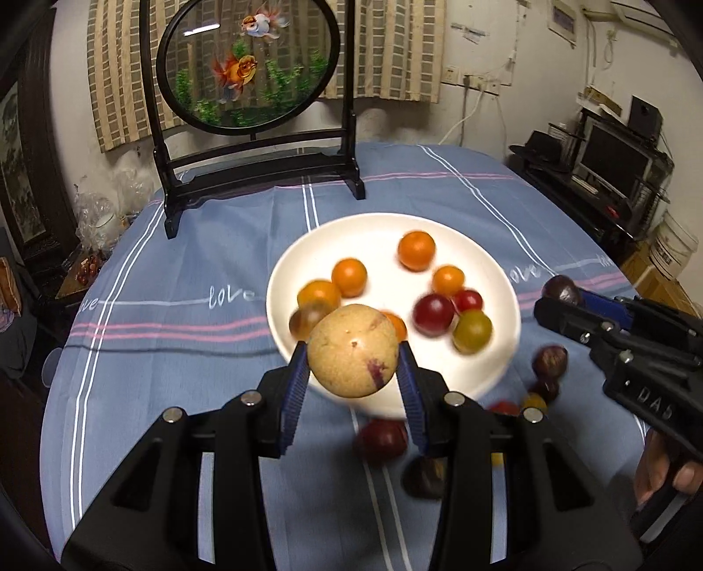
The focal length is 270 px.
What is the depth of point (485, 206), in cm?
42.4
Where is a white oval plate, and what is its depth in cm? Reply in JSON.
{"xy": [369, 238], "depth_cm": 33.9}
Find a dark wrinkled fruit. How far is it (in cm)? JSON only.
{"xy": [550, 361], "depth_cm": 20.7}
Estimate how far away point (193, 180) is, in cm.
40.4
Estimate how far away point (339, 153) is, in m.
0.481
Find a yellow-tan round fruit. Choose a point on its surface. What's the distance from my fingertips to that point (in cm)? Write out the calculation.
Where the fingertips would meet: pixel (351, 348), depth ≈ 13.1 cm
Yellow-tan round fruit: pixel (352, 348), depth ≈ 10.0 cm
Ahead = object depth - fingertip depth = 10.0 - 13.1 = -3.1 cm
Right of the fingertips ≈ 0.1 cm
Down from the fingertips ≈ -0.9 cm
Total distance = √(ahead² + right² + down²) = √((-3.1)² + 0.1² + (-0.9)²) = 3.2 cm
